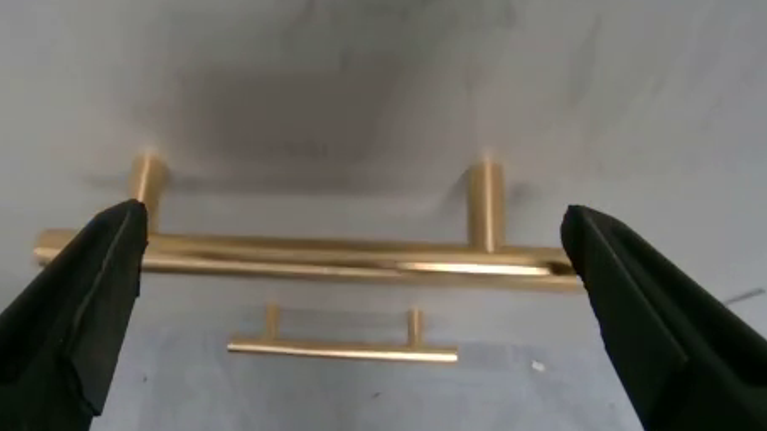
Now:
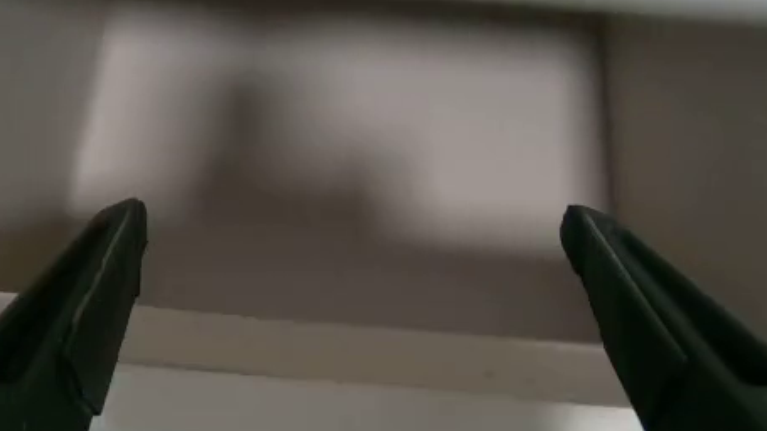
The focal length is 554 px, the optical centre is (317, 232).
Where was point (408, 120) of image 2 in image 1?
hidden
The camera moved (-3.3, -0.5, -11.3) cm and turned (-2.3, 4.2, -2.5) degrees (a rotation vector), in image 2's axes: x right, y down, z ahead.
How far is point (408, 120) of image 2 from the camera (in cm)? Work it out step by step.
Match in image 1: hidden, so can't triangulate
Depth by eye ≈ 33.7 cm
